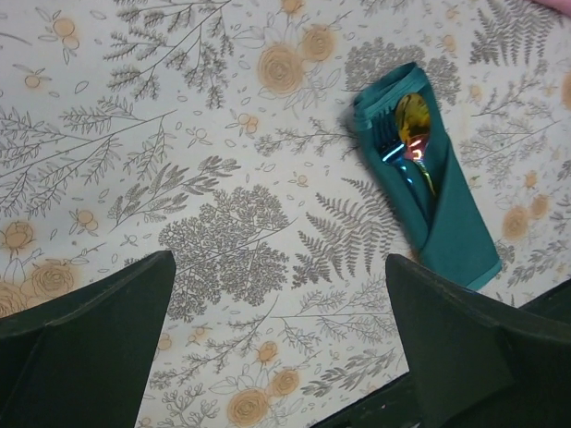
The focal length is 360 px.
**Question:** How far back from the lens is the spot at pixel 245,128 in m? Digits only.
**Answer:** 0.296

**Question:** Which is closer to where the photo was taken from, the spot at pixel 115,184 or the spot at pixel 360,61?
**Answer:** spot at pixel 115,184

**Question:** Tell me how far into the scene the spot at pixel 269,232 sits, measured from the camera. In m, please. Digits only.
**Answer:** 0.317

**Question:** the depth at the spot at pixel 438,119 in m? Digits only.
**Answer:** 0.344

